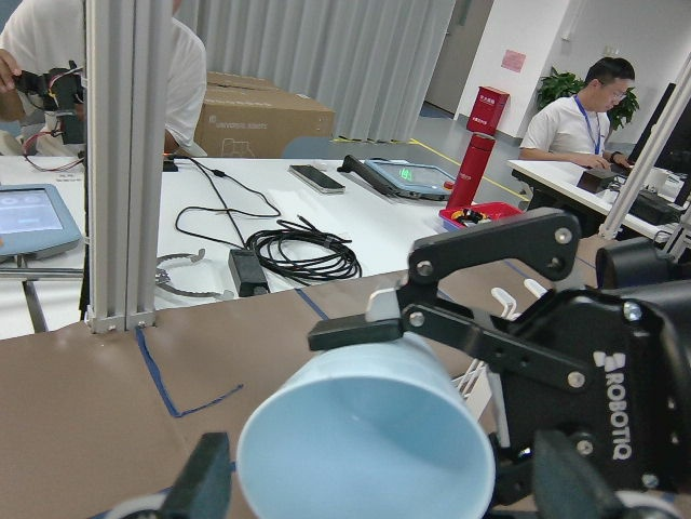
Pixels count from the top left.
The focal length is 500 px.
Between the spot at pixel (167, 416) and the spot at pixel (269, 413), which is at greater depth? the spot at pixel (167, 416)
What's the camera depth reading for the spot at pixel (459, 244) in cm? 18.3cm
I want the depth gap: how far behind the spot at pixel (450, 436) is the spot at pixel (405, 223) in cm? 106.0cm
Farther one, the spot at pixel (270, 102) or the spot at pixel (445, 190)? the spot at pixel (270, 102)
